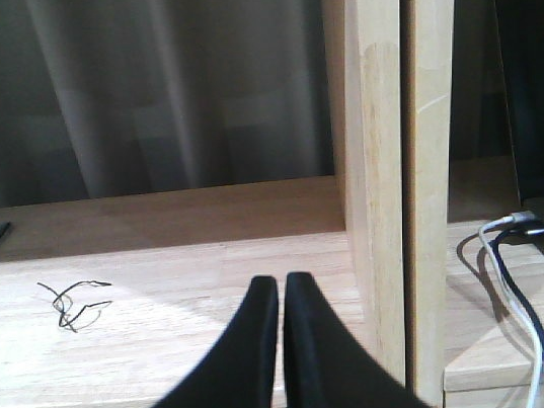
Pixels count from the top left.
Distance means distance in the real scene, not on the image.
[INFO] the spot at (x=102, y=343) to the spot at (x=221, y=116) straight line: 34.8 cm.
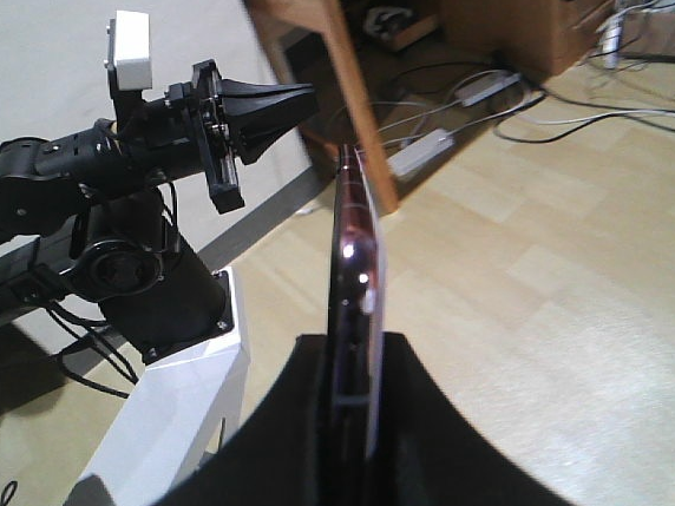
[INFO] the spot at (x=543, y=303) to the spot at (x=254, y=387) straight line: 71.9 cm.
